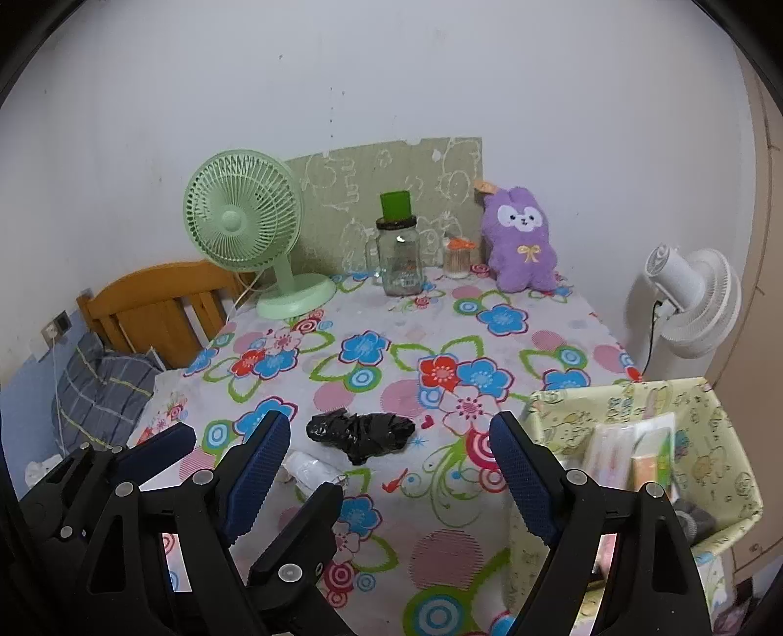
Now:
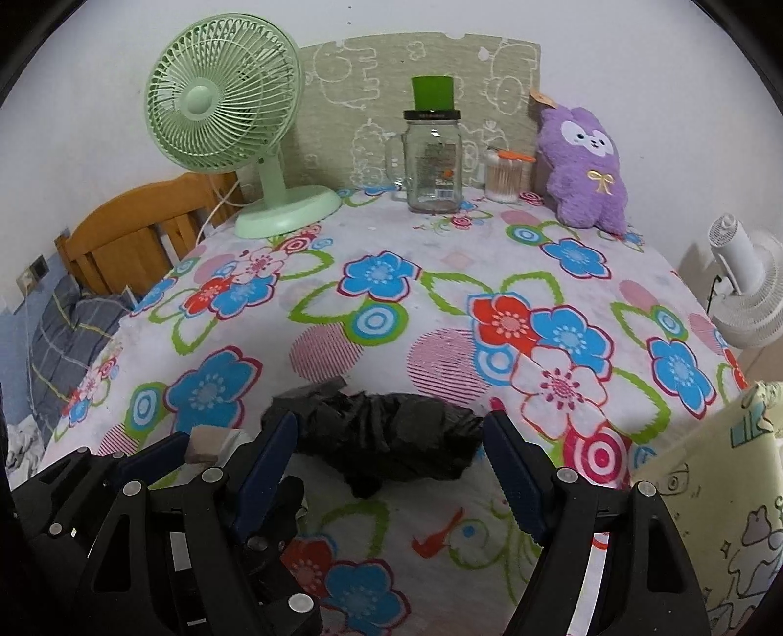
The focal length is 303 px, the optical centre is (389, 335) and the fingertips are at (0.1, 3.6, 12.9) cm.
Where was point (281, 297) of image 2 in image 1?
[302, 365]
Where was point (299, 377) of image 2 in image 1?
[321, 412]
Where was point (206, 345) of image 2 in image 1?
[257, 396]
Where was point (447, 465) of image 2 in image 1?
[395, 444]
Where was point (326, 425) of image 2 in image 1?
[337, 428]
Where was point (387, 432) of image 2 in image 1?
[367, 431]
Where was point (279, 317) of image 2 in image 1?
[303, 378]
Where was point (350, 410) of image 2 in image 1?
[349, 421]
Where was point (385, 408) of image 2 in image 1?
[366, 420]
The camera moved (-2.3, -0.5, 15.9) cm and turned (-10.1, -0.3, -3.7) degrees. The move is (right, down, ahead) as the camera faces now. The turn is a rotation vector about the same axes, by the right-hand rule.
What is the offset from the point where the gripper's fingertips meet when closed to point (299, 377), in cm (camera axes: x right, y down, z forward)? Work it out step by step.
Match in image 1: (321, 412)
Lens distortion: too large to triangulate
Depth: about 19.4 cm
Right of the camera: about -6.0 cm
Down from the camera: about 2.8 cm
Offset = (right, down, depth) - fingertips = (-6.0, 2.8, 19.4) - (0.1, 3.6, 12.9) = (-6.1, -0.8, 6.5) cm
Would the fingertips close on that exact spot? no
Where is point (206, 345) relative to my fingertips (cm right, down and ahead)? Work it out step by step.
Match in image 1: (257, 396)
Lens distortion: too large to triangulate
Depth: about 22.5 cm
Right of the camera: about -15.6 cm
Down from the camera: about 0.9 cm
Offset = (right, down, depth) - fingertips = (-15.6, 0.9, 22.5) - (0.1, 3.6, 12.9) = (-15.7, -2.7, 9.6) cm
Would the fingertips close on that exact spot? no
